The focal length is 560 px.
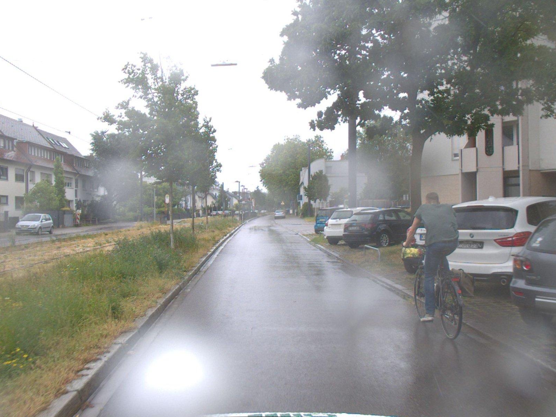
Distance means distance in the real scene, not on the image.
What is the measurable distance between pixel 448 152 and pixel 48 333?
32210 millimetres

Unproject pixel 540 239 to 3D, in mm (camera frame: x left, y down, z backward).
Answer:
(-3014, 335, -6525)

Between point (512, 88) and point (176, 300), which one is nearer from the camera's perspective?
point (176, 300)

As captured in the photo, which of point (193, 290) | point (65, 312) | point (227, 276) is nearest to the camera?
point (65, 312)

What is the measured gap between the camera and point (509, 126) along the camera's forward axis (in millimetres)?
34150

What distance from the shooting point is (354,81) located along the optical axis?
16453mm

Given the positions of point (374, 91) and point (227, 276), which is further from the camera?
point (374, 91)

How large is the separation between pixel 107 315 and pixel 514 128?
99.9ft

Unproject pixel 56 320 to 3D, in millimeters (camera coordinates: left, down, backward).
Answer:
(2656, 1285, -6671)

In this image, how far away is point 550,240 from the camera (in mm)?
6444

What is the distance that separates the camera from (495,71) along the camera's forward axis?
55.8 feet

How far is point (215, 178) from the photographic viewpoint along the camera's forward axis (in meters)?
30.6

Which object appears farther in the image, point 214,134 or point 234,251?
point 214,134

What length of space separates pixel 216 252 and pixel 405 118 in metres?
8.00

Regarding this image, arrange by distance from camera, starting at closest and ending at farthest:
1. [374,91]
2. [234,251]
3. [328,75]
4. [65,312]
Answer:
[65,312] → [328,75] → [374,91] → [234,251]

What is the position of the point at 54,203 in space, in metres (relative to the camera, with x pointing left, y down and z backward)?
(21.46, -0.49, -53.23)

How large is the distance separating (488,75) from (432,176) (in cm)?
2036

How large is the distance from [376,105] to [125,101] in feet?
24.9

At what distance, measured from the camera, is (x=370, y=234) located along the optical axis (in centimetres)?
2093

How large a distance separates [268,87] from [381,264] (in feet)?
20.8

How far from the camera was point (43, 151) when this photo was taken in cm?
6520

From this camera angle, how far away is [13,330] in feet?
17.5

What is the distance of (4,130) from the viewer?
198 feet
